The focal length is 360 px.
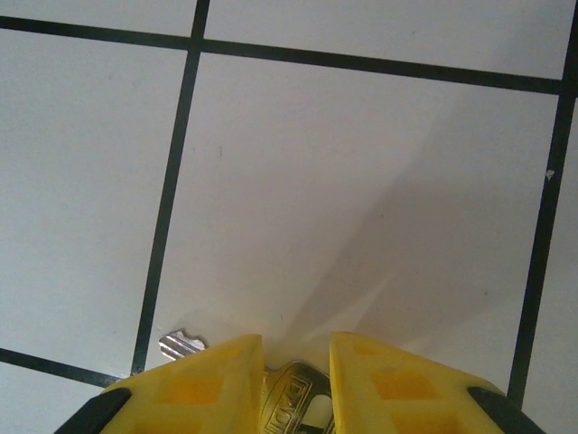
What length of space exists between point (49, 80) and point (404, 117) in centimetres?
10.6

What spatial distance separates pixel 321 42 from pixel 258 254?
0.200 ft

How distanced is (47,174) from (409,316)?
11.2 cm

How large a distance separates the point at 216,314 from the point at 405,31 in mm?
92

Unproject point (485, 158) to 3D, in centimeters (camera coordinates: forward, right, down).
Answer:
(9.2, 5.1, -1.6)

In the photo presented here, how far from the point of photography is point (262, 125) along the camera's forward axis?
3.90 inches

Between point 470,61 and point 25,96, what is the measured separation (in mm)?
129

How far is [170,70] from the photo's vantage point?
0.10m

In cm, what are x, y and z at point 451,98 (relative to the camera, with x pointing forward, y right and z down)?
(9.3, 4.3, -3.2)

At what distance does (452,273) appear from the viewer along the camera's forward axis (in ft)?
0.30

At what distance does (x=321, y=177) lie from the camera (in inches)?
3.81

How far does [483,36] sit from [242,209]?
0.08 meters

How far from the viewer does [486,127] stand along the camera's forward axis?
0.301 feet

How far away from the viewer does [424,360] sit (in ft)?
0.25

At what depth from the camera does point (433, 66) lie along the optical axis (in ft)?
0.31

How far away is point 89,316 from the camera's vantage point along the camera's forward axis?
0.10 m

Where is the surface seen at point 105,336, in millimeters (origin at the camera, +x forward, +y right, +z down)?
(103, -54, 34)

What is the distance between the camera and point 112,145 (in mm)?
104
